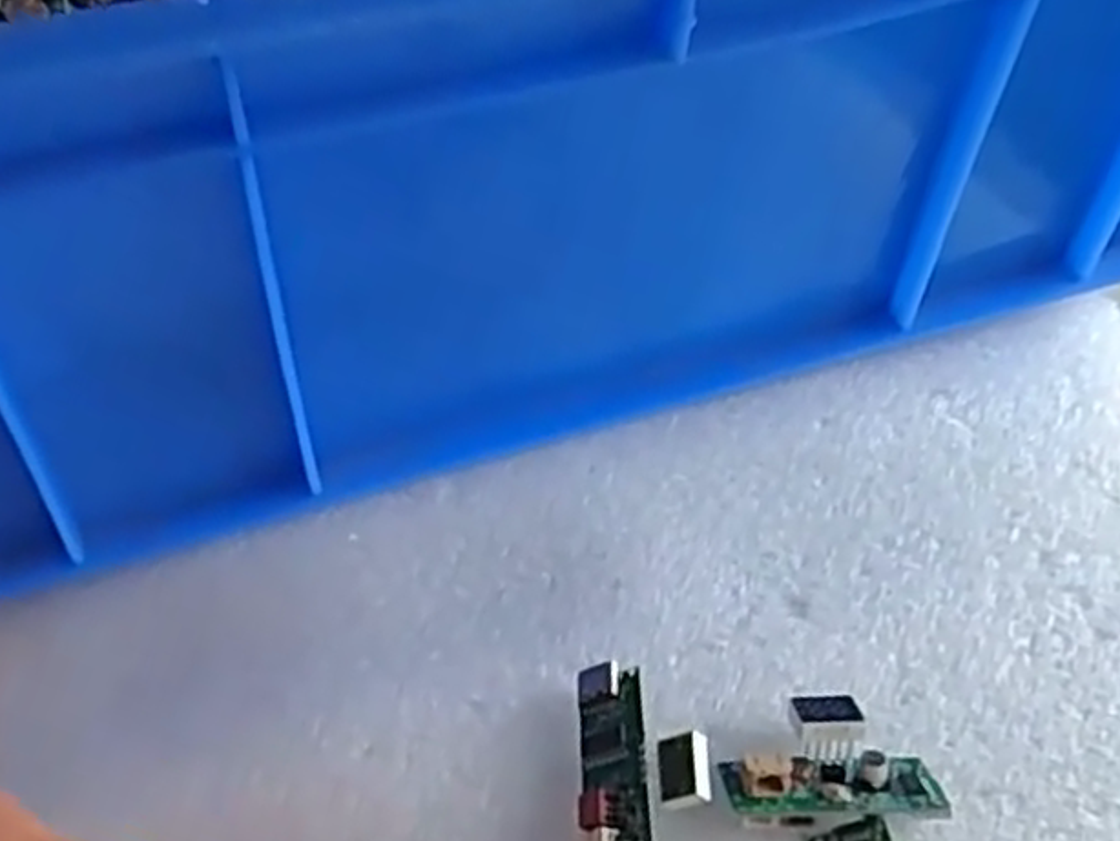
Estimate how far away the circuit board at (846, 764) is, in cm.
22.0
